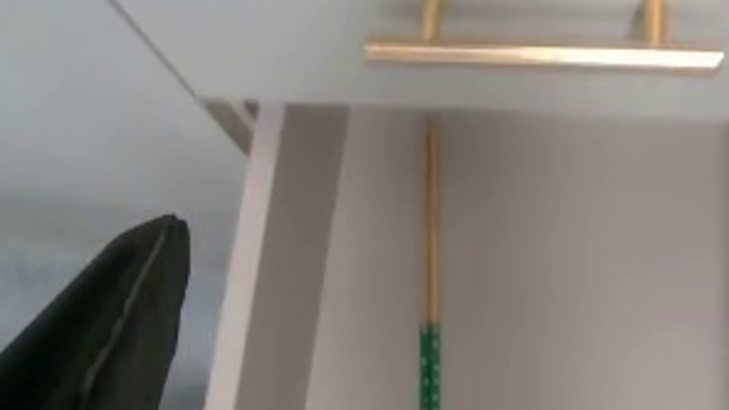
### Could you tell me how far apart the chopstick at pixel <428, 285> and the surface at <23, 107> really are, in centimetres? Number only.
28.3

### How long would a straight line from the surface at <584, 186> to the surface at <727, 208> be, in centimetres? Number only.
10.0

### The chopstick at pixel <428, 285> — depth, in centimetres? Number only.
58.3

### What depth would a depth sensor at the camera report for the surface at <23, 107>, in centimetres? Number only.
46.4

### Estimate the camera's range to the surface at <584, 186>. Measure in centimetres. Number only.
56.8

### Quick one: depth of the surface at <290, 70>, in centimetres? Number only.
38.2

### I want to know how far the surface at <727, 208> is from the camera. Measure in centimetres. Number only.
54.4

